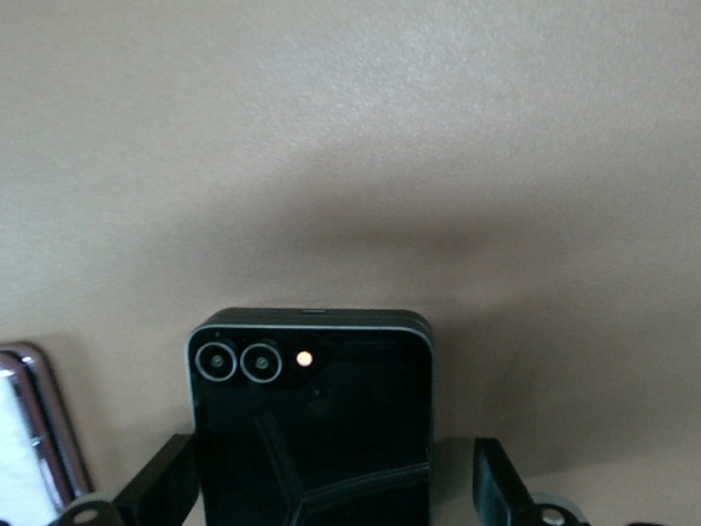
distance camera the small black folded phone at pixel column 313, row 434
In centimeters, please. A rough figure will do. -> 13 centimeters
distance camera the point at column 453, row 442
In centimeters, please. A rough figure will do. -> 15 centimeters
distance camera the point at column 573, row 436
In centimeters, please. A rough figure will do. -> 14 centimeters
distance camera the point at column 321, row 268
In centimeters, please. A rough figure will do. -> 14 centimeters
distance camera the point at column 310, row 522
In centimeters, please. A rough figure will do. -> 14 centimeters
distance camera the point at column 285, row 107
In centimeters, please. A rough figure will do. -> 13 centimeters
